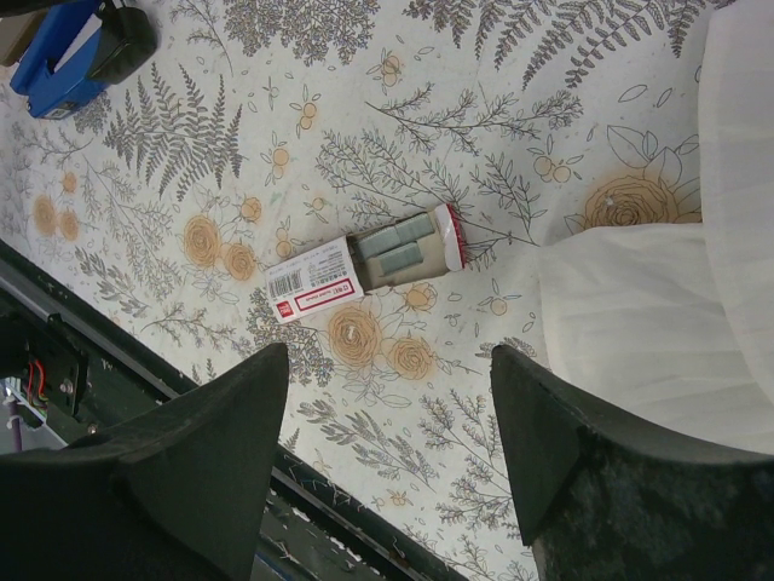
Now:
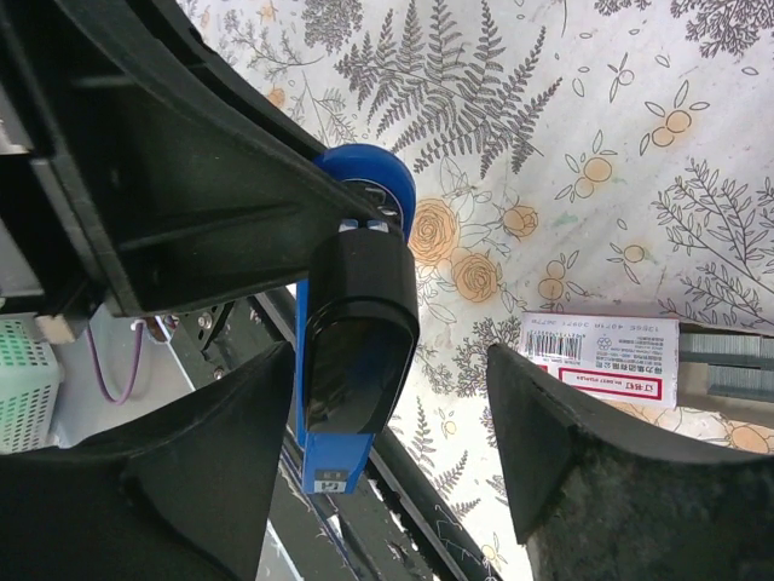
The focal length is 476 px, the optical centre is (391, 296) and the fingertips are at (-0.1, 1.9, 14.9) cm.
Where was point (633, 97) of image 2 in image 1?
[282, 103]
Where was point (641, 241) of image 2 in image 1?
[319, 194]
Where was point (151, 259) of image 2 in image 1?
out of view
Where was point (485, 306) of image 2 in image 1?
[252, 280]
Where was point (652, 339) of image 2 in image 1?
[335, 253]
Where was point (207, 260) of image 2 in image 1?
out of view
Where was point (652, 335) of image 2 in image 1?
[335, 251]
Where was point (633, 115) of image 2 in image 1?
[286, 115]
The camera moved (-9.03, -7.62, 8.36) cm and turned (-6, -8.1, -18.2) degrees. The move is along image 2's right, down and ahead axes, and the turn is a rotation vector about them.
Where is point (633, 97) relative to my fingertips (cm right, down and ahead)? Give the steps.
Match in image 1: (282, 103)
Lens distortion: small
Corrected for the turn = (282, 103) rotated by (6, 8.1, 18.2) degrees = (422, 31)
Parallax in x = 422 - 633 = -211 px
Pixels from centre = 422 - 391 = 31 px
Depth = (focal length * move right - pixels from centre * move ahead) / parallax = (476 * (-9.03) - 31 * 8.36) / (-211) = (-4298.28 - 259.16) / (-211) = -4557.44 / (-211) = 21.6 cm
Right of the camera = (x - centre x) * depth / focal length = (633 - 391) * 21.6 / 476 = 11.0 cm
Down from the camera = (y - centre y) * depth / focal length = (97 - 296) * 21.6 / 476 = -9.0 cm
Offset = (right, down, depth) - fingertips = (11.0, -9.0, 21.6) - (-0.1, 1.9, 14.9) = (11.1, -10.9, 6.7) cm
Would the fingertips close on that exact spot? no
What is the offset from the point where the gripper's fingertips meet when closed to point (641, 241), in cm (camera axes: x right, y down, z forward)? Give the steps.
Match in image 1: (319, 194)
Lens distortion: small
Corrected for the turn = (319, 194) rotated by (6, 8.1, 18.2) degrees = (429, 135)
Parallax in x = 429 - 641 = -212 px
Pixels from centre = 429 - 391 = 38 px
Depth = (focal length * move right - pixels from centre * move ahead) / parallax = (476 * (-9.03) - 38 * 8.36) / (-212) = (-4298.28 - 317.68) / (-212) = -4615.96 / (-212) = 21.8 cm
Right of the camera: about 11.6 cm
Down from the camera: about -2.5 cm
Offset = (right, down, depth) - fingertips = (11.6, -2.5, 21.8) - (-0.1, 1.9, 14.9) = (11.7, -4.4, 6.9) cm
Would the fingertips close on that exact spot? no
